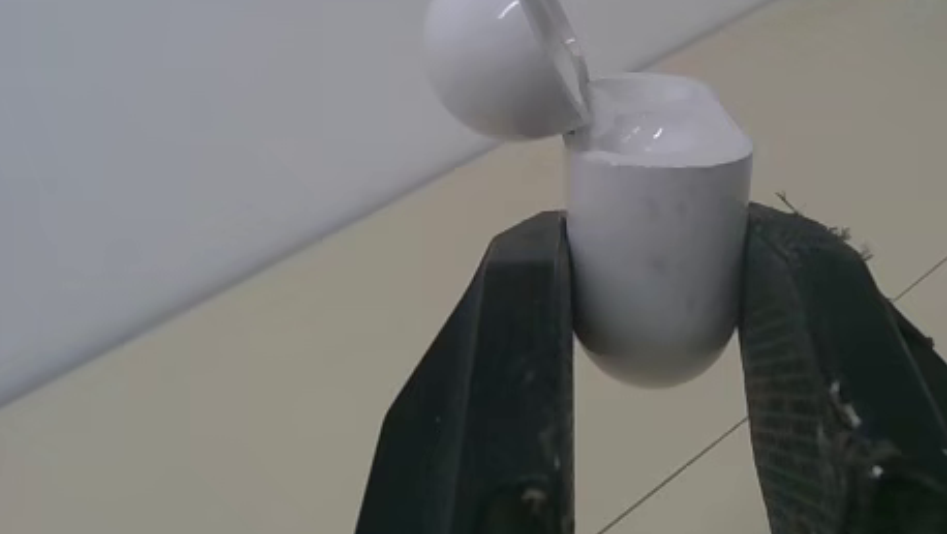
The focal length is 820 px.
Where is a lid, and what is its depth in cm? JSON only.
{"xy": [507, 69], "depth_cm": 7.9}
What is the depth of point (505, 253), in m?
0.081
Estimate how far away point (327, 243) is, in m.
0.616
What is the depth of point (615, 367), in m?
0.090
